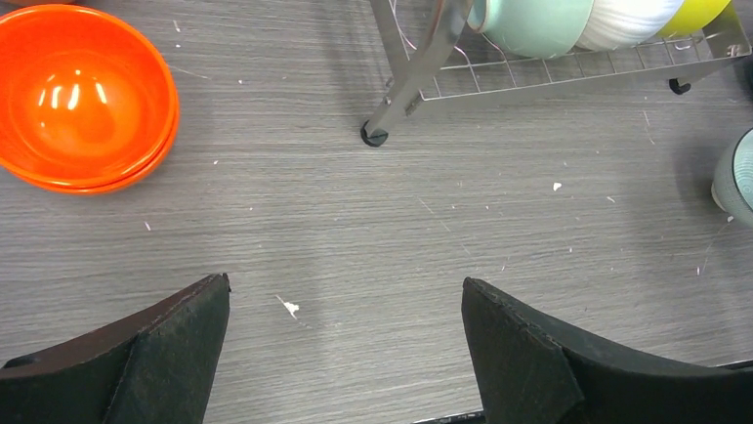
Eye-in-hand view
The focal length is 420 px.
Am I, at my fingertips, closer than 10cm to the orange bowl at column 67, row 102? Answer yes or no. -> no
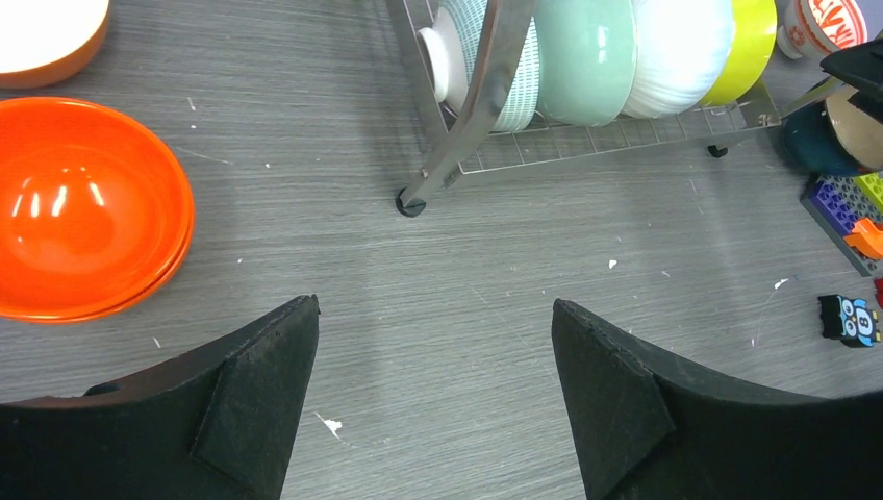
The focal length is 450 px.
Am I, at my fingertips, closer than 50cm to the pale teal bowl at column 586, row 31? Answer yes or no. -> yes
